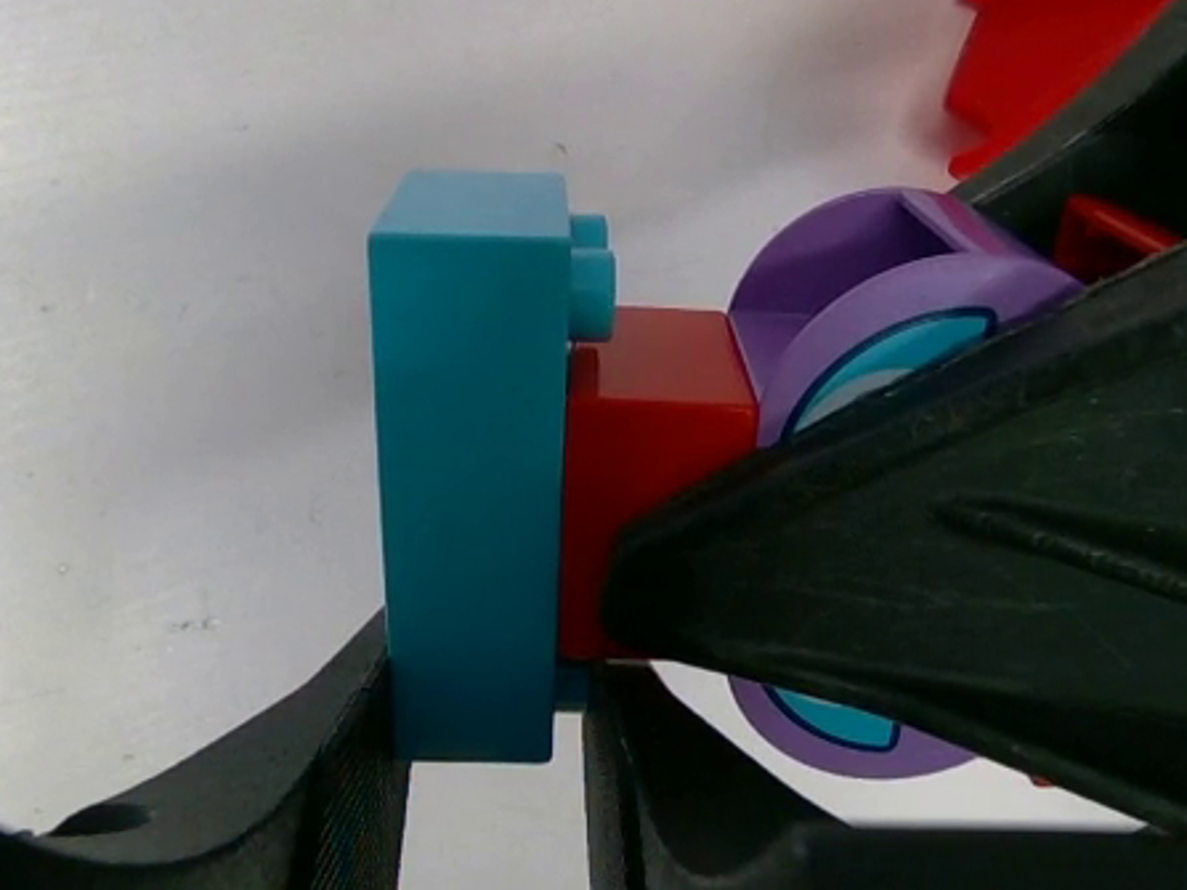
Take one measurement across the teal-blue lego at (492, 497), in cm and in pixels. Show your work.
Physical size ~ 7.0 cm
Edges: (492, 174), (492, 758)
Apparent size = 758 - 174 = 584 px
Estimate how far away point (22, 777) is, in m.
0.232
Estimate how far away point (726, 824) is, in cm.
7.6
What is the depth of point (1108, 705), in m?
0.104
